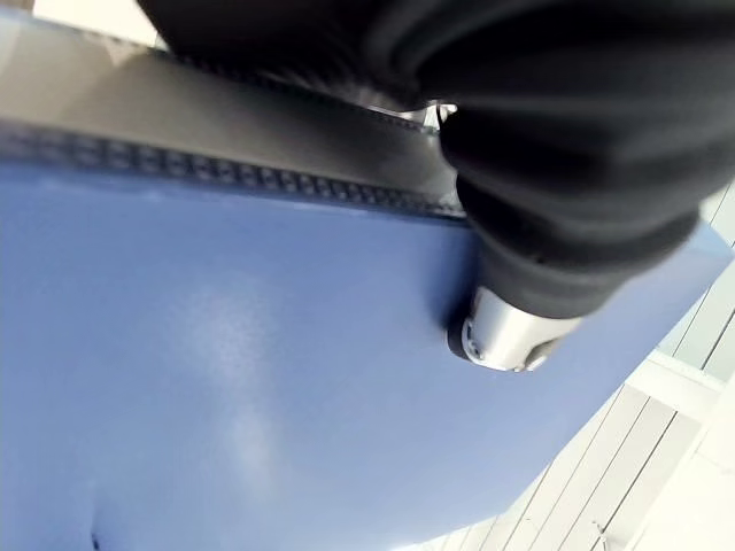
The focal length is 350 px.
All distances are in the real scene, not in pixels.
Please compute the straight-line distance between pixel column 341, row 138 and pixel column 533, row 478. Tell me briefly.
Answer: Looks like 10.0 in.
How distant is pixel column 203, row 82 from pixel column 98, row 470? Tell me briefly.
Answer: 3.4 in or so.
Quick one: depth of pixel column 341, row 138? Tell me briefly.
Answer: 3.0 in, roughly.
Camera-wise, pixel column 98, row 470 or pixel column 312, row 432, which is closer? Tell me briefly.
Answer: Pixel column 98, row 470 is closer.
